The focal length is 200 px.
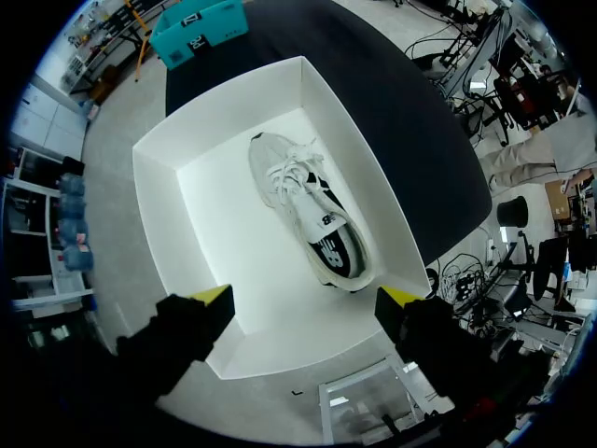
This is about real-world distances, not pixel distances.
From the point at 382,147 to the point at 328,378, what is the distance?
1445 millimetres

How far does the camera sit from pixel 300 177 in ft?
0.89

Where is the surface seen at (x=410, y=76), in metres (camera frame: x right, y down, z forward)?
(0.300, -0.399, 0.372)

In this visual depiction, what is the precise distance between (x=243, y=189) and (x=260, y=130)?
124 millimetres

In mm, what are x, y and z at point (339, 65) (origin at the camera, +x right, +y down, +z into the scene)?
(91, -384, 373)

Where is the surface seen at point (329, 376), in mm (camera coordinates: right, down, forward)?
(191, 1102, 1050)

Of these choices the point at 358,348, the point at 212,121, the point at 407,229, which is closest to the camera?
the point at 407,229

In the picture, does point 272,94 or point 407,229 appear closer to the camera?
point 407,229

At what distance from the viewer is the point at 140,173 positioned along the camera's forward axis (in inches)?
8.69

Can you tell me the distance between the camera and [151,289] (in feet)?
3.46

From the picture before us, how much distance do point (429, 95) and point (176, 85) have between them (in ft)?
2.32

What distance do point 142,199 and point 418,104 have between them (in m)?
0.60

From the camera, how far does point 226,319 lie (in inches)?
3.40

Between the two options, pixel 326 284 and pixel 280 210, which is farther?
pixel 326 284

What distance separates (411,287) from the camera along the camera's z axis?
0.23 m

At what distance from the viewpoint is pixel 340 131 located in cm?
25.7

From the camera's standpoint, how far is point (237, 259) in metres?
0.34

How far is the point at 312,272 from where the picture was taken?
0.34 m

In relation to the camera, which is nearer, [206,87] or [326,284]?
[326,284]

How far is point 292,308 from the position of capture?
32.8 centimetres

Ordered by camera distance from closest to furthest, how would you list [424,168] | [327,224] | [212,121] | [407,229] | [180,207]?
1. [407,229]
2. [327,224]
3. [212,121]
4. [180,207]
5. [424,168]

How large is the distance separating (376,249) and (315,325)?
0.17 meters

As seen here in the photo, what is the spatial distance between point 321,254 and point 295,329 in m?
0.14
